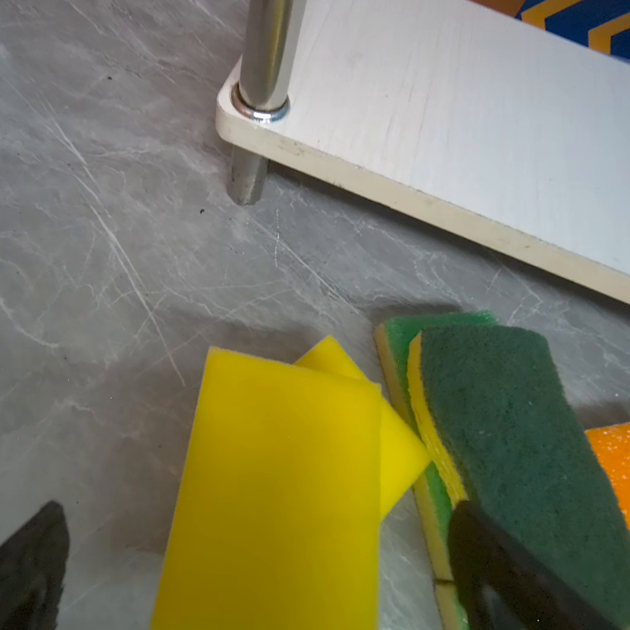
**If a cursor moved straight across the picture from left to right, would it pass the dark-green sponge at 522,461 before the yellow sponge at 278,505?**
no

**Moving the dark-green sponge at 522,461 away from the photo's centre by pulling: which side is the puller on, left or right?**
right

